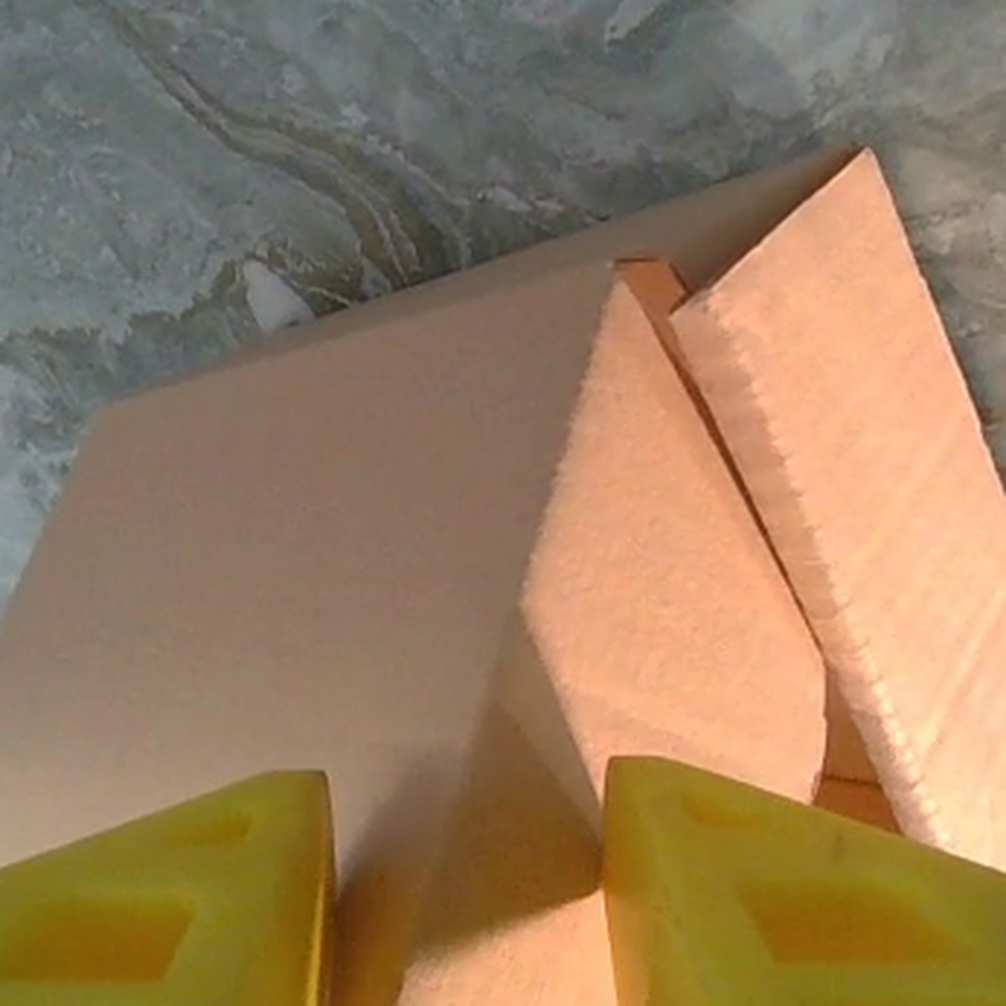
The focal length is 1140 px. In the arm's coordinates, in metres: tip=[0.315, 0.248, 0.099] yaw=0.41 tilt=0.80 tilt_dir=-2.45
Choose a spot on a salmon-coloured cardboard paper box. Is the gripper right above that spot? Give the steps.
Salmon-coloured cardboard paper box: at (431, 553)
Where the gripper would land: (472, 815)
Offset right in the image ~ -0.024 m
Offset up in the image ~ 0.001 m
Image right, in the arm's axes = (cos(yaw), sin(yaw)) = (cos(0.41), sin(0.41)) = (0.917, 0.399)
Image up, in the arm's axes = (-sin(yaw), cos(yaw)) = (-0.399, 0.917)
Move = offset right * image right + offset up * image up = -0.024 * (0.917, 0.399) + 0.001 * (-0.399, 0.917) = (-0.022, -0.009) m
New position = tip + move = (0.315, 0.248) + (-0.022, -0.009) = (0.293, 0.239) m
Length of the move = sqrt((-0.022)**2 + (-0.009)**2) = 0.024 m
Lined up (within 0.02 m)? 0.024 >= 0.02, so no
